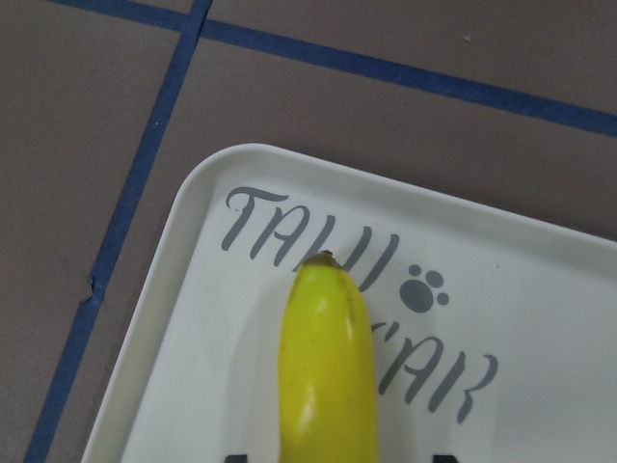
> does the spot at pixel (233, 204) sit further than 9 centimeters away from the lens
yes
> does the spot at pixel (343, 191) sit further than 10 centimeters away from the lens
yes
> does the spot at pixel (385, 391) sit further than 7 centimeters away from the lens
yes
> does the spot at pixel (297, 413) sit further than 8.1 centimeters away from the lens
yes
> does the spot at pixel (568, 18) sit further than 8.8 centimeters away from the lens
yes
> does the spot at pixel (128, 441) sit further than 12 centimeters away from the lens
yes
